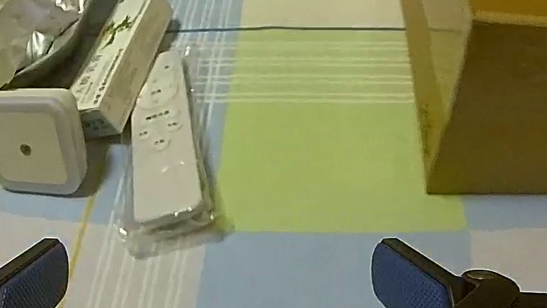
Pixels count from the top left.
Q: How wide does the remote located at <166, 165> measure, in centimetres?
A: Approx. 3.9 cm
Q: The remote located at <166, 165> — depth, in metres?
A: Approx. 0.307 m
